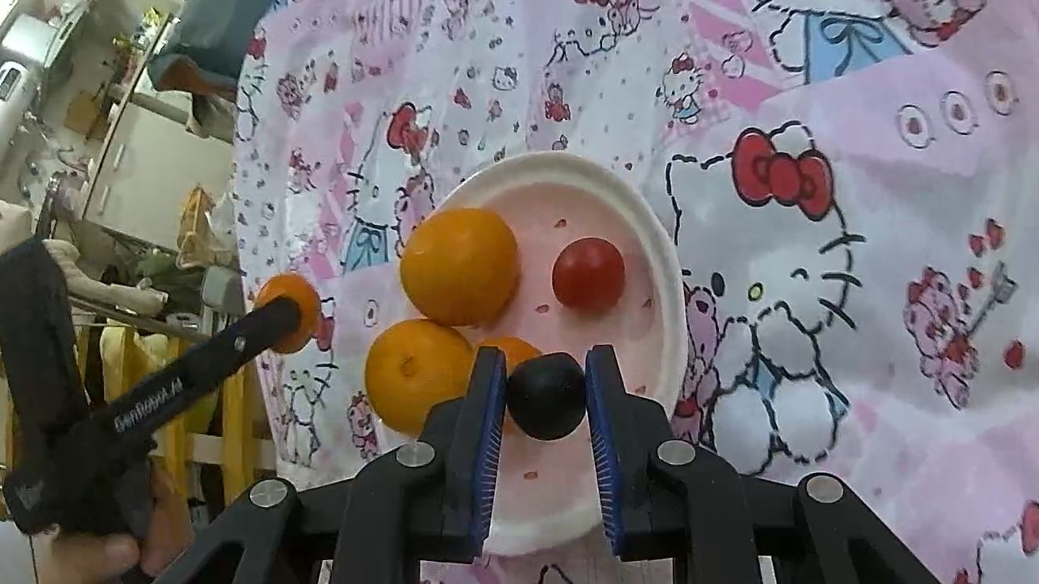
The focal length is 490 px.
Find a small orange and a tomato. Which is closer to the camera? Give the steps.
Small orange: at (461, 263), depth ~ 23.3 cm
Tomato: at (589, 273), depth ~ 20.7 cm
Comparison: 20.7 < 23.3
Answer: tomato
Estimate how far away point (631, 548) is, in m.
0.06
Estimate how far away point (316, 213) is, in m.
0.38
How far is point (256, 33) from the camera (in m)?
0.45
